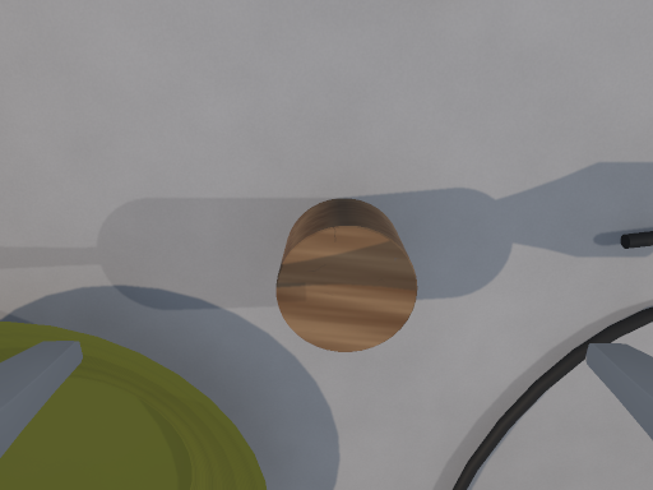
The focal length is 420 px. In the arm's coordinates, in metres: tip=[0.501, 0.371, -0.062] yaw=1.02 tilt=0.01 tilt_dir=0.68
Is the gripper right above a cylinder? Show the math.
Cylinder: at (346, 277)
Spot straight below the gripper: (331, 288)
Error right in the image ≈ 0.004 m
Error up in the image ≈ 0.003 m
Image right, in the arm's axes = (cos(yaw), sin(yaw)) = (cos(1.02), sin(1.02)) = (0.523, 0.852)
Image up, in the arm's axes = (-sin(yaw), cos(yaw)) = (-0.852, 0.523)
Move = error right · image right + error up · image up = 0.004 · (0.523, 0.852) + 0.003 · (-0.852, 0.523) = (0.000, 0.005) m
Goal = tip + move = (0.501, 0.371) + (0.000, 0.005) = (0.501, 0.376) m
Length of the move = √(0.000² + 0.005²) = 0.005 m
Lined up (within 0.02 m)? 0.005 < 0.02, so yes
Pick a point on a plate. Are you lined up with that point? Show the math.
Plate: at (123, 426)
Spot straight below the gripper: (331, 288)
Error right in the image ≈ -0.082 m
Error up in the image ≈ -0.074 m
Image right, in the arm's axes = (cos(yaw), sin(yaw)) = (cos(1.02), sin(1.02)) = (0.523, 0.852)
Image up, in the arm's axes = (-sin(yaw), cos(yaw)) = (-0.852, 0.523)
Move = error right · image right + error up · image up = -0.082 · (0.523, 0.852) + (-0.074) · (-0.852, 0.523) = (0.020, -0.109) m
Goal = tip + move = (0.501, 0.371) + (0.020, -0.109) = (0.521, 0.262) m
Length of the move = √(0.020² + (-0.109)²) = 0.111 m
Lined up (within 0.02 m)? 0.111 ≥ 0.02, so no
